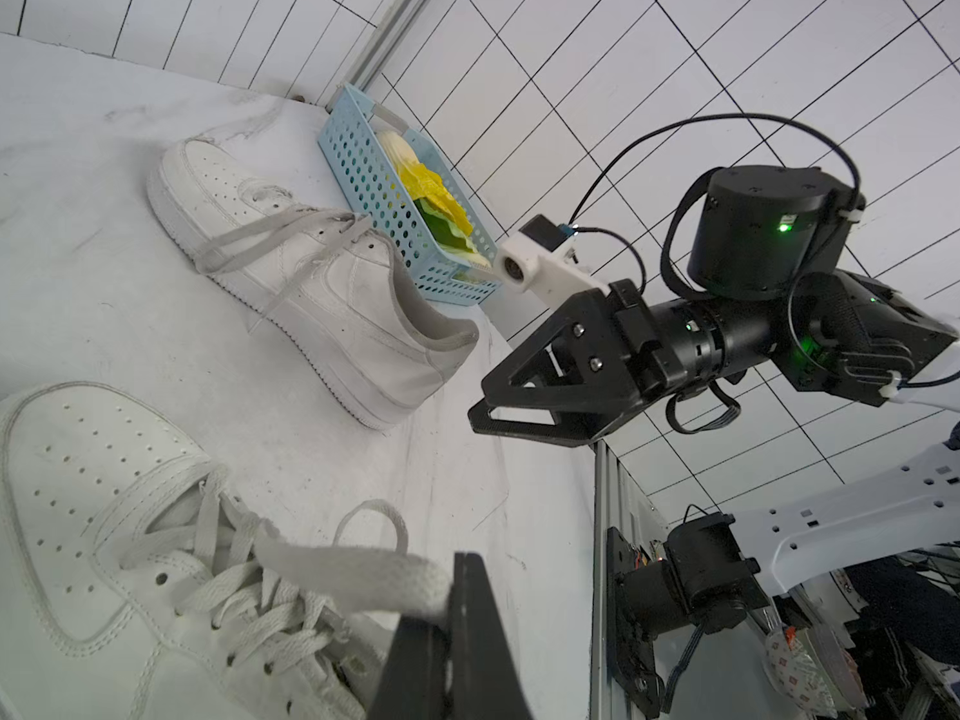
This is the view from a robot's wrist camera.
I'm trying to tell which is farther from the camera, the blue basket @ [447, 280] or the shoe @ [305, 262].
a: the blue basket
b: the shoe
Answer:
a
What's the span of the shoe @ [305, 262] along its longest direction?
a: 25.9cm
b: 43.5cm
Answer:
a
